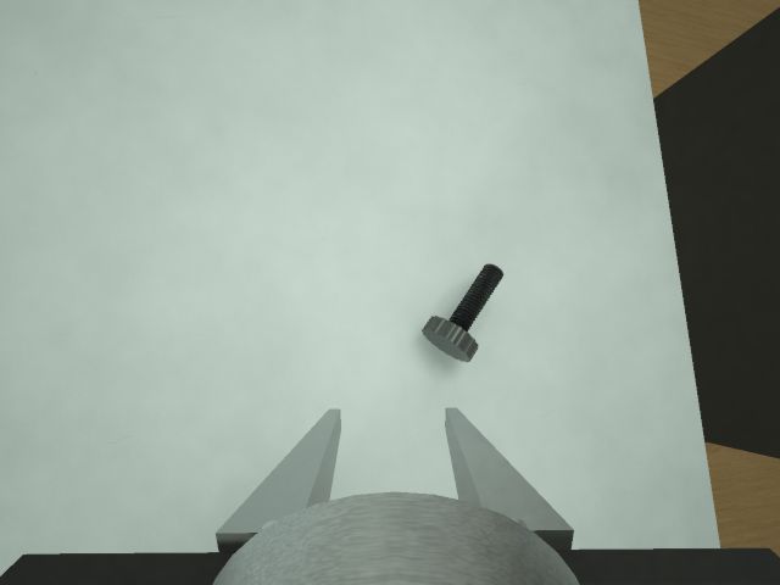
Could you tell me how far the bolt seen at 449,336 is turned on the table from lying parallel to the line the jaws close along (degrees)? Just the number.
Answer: 53
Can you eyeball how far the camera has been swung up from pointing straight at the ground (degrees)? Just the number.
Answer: 16
